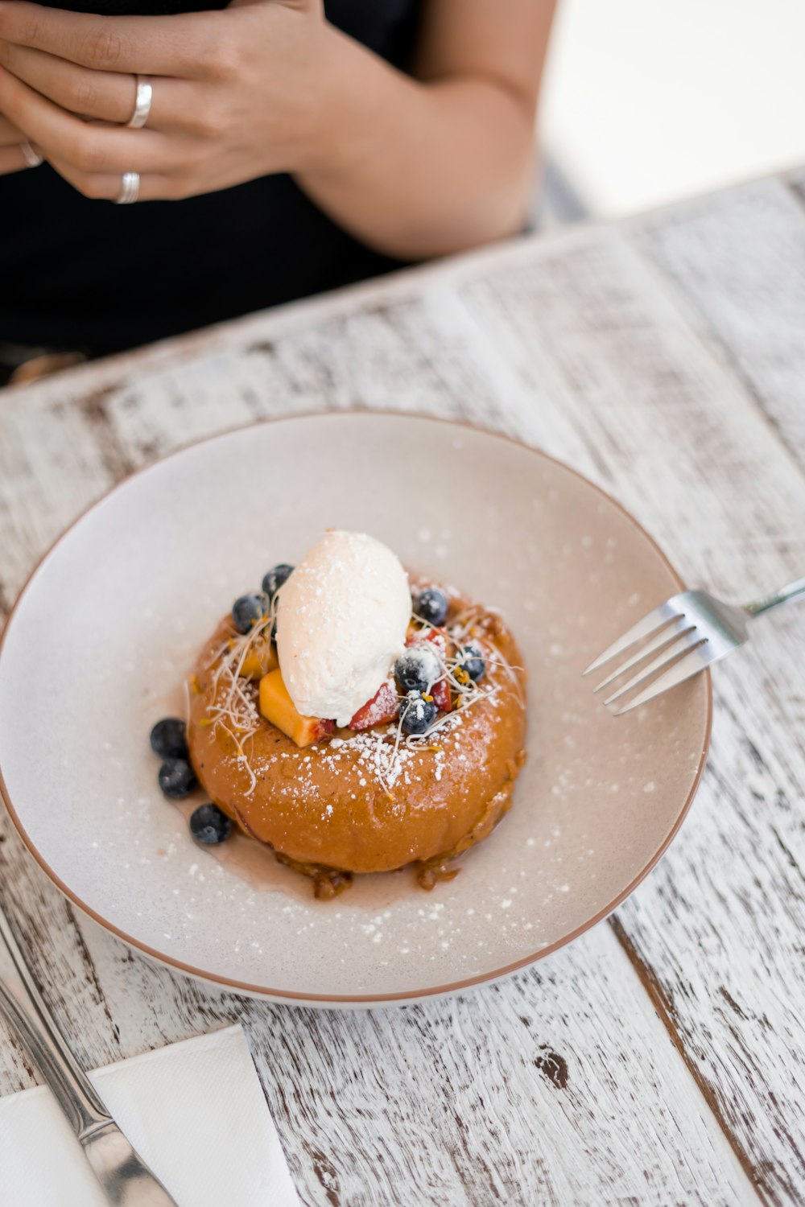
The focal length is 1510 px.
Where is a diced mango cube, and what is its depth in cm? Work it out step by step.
Position in the image: (290, 712)
Opposite edges: (260, 682), (320, 740)
Size in the image = √((320 - 260)² + (740 - 682)²) = 83 px
Actual size ≈ 2.9 cm
Distance from the camera = focal length · actual size / size in the image = 1510 · 2.9 / 83 = 52.8 cm
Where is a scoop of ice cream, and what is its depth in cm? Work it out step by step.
Position in the image: (342, 625)
Opposite edges: (320, 714), (364, 533)
Size in the image = √((364 - 320)² + (714 - 533)²) = 186 px
Actual size ≈ 6.3 cm
Distance from the camera = focal length · actual size / size in the image = 1510 · 6.3 / 186 = 51.1 cm
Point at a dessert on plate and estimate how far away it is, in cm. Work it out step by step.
Position in the image: (352, 719)
Opposite edges: (152, 745), (522, 694)
Size in the image = √((522 - 152)² + (745 - 694)²) = 373 px
Actual size ≈ 12.7 cm
Distance from the camera = focal length · actual size / size in the image = 1510 · 12.7 / 373 = 51.4 cm
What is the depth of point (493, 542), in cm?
59.5
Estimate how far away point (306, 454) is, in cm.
60.3
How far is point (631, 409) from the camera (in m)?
0.67
